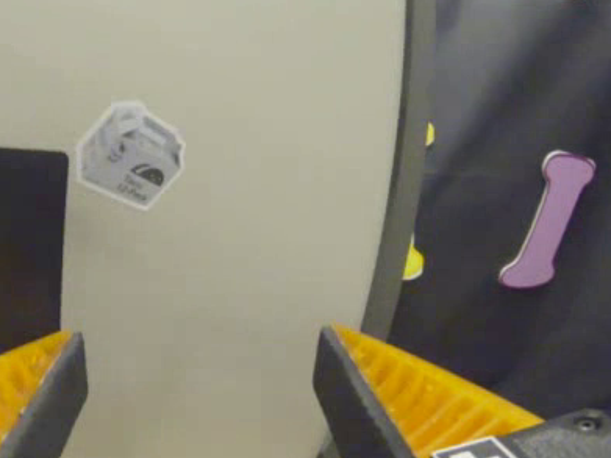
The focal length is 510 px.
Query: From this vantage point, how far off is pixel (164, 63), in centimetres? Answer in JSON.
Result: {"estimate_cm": 24.7}
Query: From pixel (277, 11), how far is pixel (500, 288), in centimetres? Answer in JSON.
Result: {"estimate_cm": 82.4}
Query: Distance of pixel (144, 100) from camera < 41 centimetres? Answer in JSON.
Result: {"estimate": true}
